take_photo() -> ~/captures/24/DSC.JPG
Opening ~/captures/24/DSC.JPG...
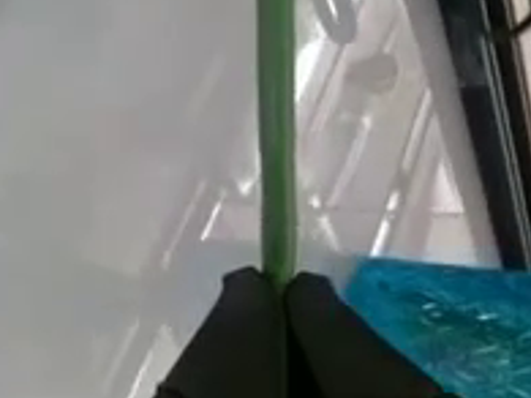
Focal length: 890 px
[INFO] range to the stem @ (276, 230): 11 cm.
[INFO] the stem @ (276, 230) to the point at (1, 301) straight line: 11 cm.
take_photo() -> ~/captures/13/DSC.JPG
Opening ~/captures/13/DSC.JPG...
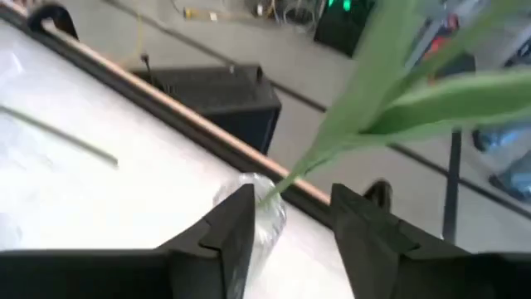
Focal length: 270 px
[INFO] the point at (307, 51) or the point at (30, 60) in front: The point at (30, 60).
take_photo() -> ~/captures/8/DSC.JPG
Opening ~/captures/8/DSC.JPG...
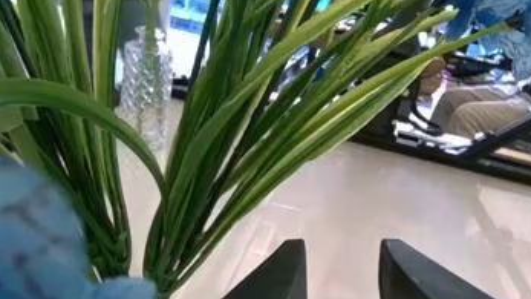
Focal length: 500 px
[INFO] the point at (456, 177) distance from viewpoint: 69 cm.
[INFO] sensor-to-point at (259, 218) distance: 50 cm.
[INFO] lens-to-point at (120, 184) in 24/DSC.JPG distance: 23 cm.
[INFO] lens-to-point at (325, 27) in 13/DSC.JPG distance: 239 cm.
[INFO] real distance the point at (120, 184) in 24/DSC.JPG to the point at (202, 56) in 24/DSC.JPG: 5 cm.
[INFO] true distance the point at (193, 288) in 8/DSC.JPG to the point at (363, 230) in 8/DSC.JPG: 20 cm.
